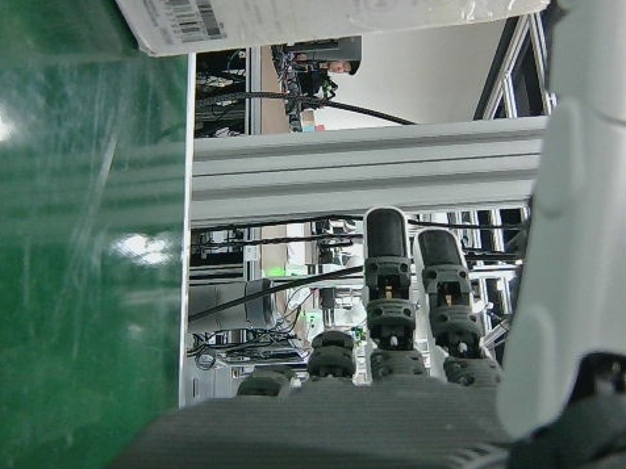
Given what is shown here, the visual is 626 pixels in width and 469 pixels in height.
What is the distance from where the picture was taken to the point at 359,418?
0.287ft

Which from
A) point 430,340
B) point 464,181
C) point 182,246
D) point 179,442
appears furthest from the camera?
point 464,181

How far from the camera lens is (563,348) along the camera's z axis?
0.066 m

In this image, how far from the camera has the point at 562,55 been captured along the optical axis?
0.072m

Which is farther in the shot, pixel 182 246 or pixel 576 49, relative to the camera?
pixel 182 246

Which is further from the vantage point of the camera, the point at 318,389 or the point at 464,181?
the point at 464,181

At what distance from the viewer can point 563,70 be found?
0.071 metres

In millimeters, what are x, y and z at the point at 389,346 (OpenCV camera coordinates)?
(26, 38, 206)

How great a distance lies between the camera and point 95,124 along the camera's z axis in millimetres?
201

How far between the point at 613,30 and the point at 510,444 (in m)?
0.051

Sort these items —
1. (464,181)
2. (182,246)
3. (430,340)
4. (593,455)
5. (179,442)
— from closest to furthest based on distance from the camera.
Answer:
(593,455) → (179,442) → (430,340) → (182,246) → (464,181)

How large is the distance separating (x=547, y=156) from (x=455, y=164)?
1.224 feet

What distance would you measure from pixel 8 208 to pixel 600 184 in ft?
0.432

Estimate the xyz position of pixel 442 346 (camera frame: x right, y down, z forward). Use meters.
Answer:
(0.043, 0.037, 0.204)

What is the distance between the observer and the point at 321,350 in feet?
0.701

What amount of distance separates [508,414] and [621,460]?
0.049 ft

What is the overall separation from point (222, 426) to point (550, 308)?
47 millimetres

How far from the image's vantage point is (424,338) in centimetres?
22.0

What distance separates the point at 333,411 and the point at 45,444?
106 mm

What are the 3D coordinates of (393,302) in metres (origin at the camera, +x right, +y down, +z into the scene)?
(0.029, 0.024, 0.215)

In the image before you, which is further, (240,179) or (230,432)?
(240,179)

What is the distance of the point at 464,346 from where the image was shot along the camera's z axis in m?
0.203

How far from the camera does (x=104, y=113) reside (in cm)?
20.9
